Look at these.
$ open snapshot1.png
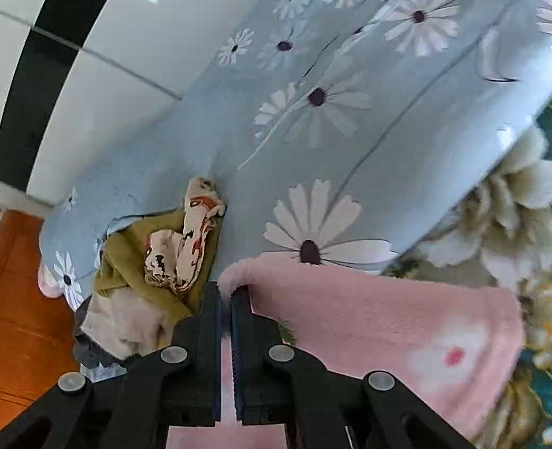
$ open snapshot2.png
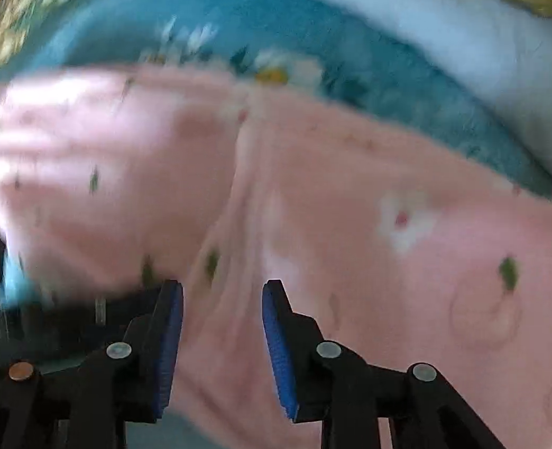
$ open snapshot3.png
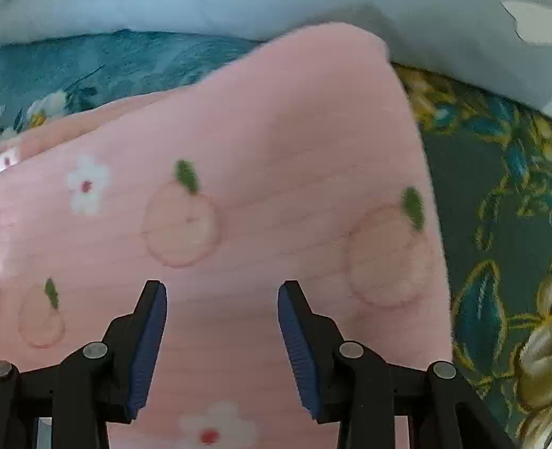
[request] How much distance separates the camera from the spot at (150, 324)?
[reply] approximately 8.9 cm
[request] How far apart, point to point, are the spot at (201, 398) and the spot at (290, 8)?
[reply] approximately 22.3 cm
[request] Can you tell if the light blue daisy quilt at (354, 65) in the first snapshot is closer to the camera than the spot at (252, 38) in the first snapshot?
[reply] yes
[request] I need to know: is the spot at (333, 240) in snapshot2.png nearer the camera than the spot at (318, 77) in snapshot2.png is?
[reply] yes
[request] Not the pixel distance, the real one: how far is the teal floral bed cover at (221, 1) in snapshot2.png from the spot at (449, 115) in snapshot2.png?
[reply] approximately 24.5 cm
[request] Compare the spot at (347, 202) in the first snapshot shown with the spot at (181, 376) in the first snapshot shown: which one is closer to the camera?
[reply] the spot at (181, 376) in the first snapshot shown
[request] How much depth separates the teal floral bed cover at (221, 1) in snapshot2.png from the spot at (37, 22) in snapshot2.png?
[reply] approximately 8.3 cm
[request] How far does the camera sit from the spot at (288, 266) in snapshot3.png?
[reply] approximately 13.6 cm
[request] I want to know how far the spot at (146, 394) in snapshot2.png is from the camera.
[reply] approximately 6.5 cm
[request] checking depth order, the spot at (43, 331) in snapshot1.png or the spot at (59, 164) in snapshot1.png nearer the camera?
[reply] the spot at (43, 331) in snapshot1.png
